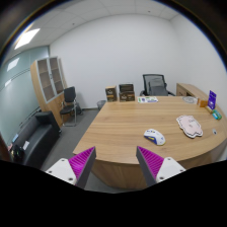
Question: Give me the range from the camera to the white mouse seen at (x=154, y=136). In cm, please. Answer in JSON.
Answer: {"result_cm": 39.0}

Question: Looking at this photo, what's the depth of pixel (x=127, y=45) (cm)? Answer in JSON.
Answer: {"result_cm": 151.9}

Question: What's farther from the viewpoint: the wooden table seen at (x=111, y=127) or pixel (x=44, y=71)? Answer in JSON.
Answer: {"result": "pixel (x=44, y=71)"}

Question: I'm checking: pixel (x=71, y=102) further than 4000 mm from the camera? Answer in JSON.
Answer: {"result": false}

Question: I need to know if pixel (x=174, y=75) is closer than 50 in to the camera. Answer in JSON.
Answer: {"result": false}

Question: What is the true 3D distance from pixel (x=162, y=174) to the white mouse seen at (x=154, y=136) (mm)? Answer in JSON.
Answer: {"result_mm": 365}

